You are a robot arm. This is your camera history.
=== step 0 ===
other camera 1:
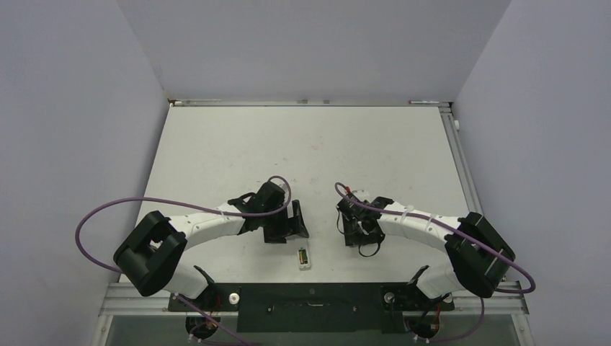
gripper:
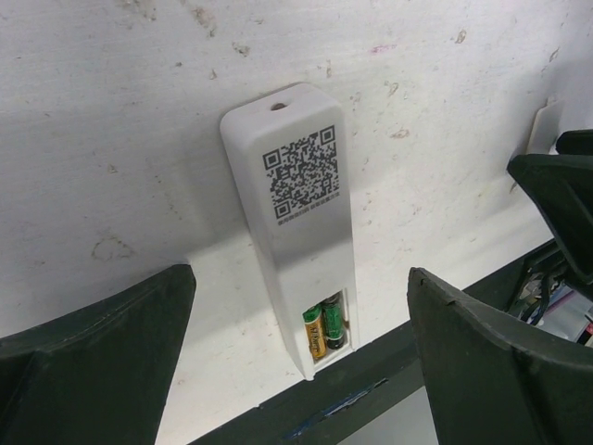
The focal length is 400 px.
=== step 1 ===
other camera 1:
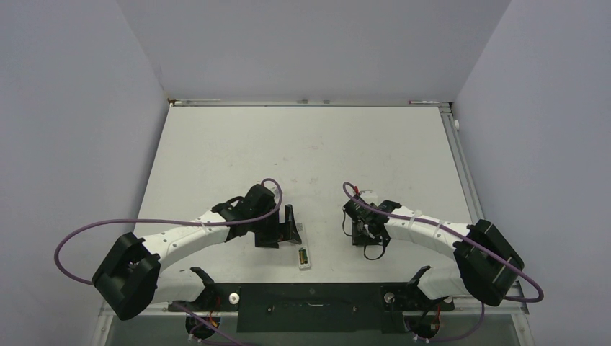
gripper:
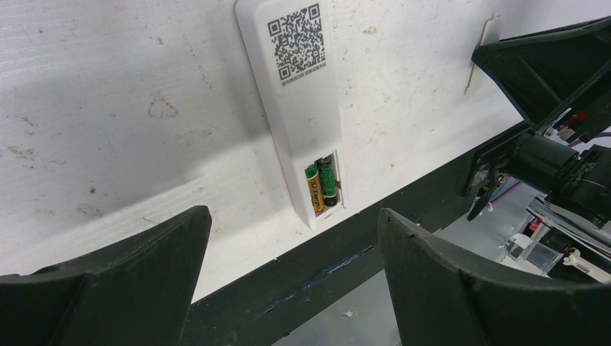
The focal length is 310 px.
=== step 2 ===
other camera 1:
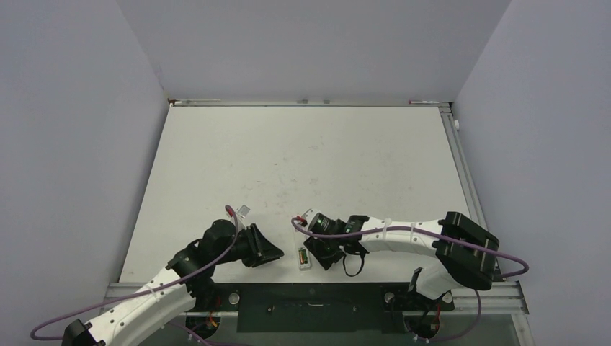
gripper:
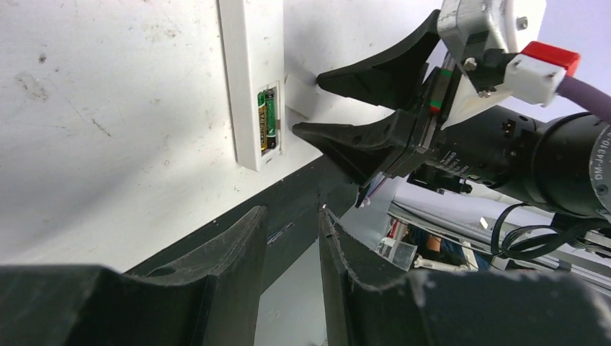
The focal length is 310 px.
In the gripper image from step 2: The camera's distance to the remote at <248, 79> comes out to 185 millimeters.
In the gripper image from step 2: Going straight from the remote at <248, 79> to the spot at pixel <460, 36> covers 113 millimeters.
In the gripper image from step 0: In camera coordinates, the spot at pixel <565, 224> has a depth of 212 millimeters.
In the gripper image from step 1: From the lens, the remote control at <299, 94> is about 150 millimeters away.
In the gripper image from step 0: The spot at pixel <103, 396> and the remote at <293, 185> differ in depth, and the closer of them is the spot at pixel <103, 396>.
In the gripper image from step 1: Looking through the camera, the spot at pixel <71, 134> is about 124 millimeters away.
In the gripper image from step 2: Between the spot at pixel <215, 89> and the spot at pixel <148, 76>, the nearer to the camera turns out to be the spot at pixel <148, 76>.
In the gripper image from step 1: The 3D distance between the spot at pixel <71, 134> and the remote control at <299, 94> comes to 98 millimeters.
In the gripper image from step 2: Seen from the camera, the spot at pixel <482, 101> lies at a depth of 170 millimeters.
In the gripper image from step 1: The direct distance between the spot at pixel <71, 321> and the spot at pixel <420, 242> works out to 92 millimeters.
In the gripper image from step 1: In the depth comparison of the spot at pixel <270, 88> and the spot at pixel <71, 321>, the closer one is the spot at pixel <71, 321>.
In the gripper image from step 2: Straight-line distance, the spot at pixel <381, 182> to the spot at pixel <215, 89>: 514 millimeters.
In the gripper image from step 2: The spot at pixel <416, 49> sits 215 millimeters from the camera.
